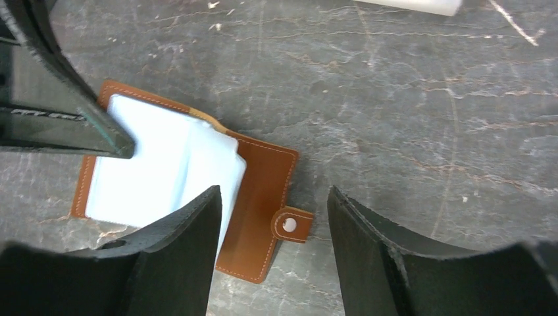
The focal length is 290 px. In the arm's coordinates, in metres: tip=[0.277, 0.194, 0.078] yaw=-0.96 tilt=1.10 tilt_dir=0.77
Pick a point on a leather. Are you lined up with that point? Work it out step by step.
Leather: at (253, 235)
Where the gripper would land if lowered straight down: (301, 197)
Error right in the image ~ -0.029 m
Error up in the image ~ -0.026 m
Image right, in the arm's axes = (cos(yaw), sin(yaw)) = (cos(-0.96), sin(-0.96)) = (0.574, -0.819)
Image up, in the arm's axes = (-sin(yaw), cos(yaw)) = (0.819, 0.574)
Move = error right * image right + error up * image up = -0.029 * (0.574, -0.819) + (-0.026) * (0.819, 0.574) = (-0.038, 0.009) m
New position = tip + move = (0.277, 0.194) + (-0.038, 0.009) = (0.239, 0.203) m
Distance to move = sqrt((-0.038)**2 + 0.009**2) = 0.039 m
Lined up (within 0.02 m)? 0.039 >= 0.02, so no
